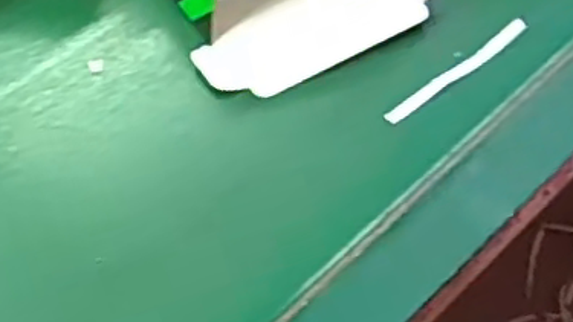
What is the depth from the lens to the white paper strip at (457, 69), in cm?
62.5
